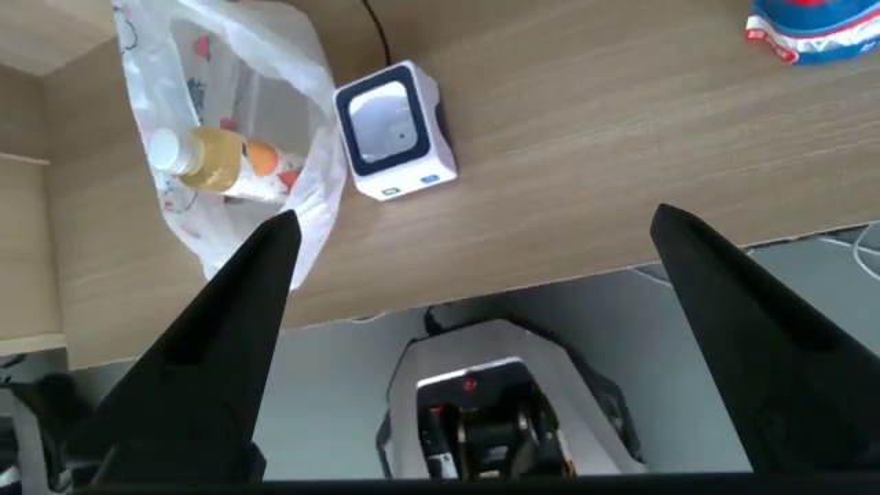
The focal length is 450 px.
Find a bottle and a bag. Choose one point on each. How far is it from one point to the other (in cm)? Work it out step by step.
Bottle: at (234, 165), depth ≈ 42.1 cm
Bag: at (224, 63), depth ≈ 54.8 cm
Difference across the image ≈ 16.4 cm
Depth difference = 54.8 − 42.1 = 12.7 cm
Straight-line distance = √(difference across the image² + depth difference²) = √(16.4² + 12.7²) = 20.7 cm
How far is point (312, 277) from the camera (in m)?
0.526
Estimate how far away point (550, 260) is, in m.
0.438
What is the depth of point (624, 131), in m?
0.417
